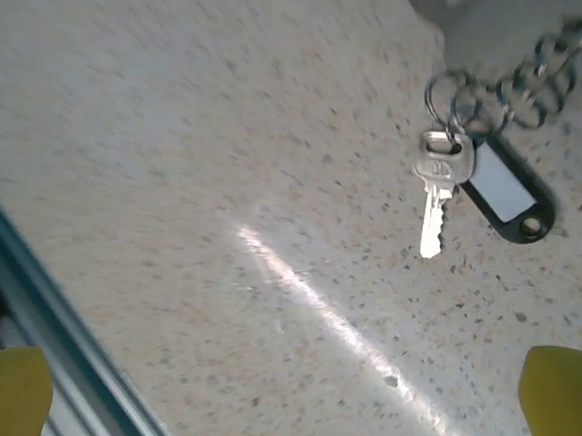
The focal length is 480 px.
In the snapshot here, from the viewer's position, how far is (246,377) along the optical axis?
25.2 centimetres

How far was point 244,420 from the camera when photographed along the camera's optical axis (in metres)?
0.255

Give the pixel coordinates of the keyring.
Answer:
(507, 188)

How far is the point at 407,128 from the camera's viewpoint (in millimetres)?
203

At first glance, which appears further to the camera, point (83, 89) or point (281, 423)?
point (83, 89)

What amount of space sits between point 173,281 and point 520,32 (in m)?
0.209

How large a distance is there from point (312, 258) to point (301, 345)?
0.144ft

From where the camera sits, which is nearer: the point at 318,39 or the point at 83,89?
the point at 318,39

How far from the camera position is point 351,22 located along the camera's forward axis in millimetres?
210

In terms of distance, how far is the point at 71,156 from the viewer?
30.2 cm

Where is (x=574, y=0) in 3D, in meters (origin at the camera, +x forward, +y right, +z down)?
(0.171, 0.103, -0.079)

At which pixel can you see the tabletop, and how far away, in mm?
(190, 80), 254 mm

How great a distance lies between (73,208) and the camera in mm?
305

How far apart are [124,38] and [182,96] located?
2.29 inches

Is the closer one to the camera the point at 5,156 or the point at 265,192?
the point at 265,192

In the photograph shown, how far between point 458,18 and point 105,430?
30.8 cm

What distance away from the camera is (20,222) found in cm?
33.3

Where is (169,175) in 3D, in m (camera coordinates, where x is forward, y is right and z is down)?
(0.265, -0.068, -0.024)

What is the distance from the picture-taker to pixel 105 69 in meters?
0.282
